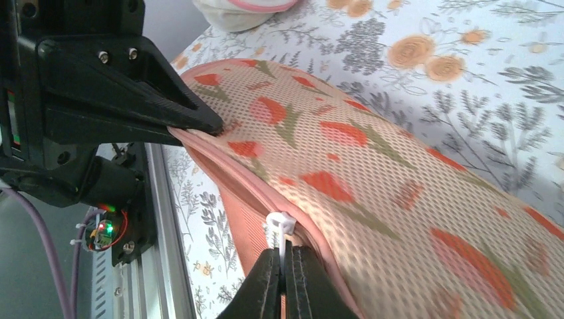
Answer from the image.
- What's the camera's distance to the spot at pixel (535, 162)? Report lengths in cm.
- Around 19 centimeters
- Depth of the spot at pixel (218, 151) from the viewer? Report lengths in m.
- Around 0.13 meters
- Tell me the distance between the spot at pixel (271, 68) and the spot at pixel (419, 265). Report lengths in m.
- Around 0.18 meters
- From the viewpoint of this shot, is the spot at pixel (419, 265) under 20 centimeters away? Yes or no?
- Yes
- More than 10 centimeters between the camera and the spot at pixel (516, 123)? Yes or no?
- Yes
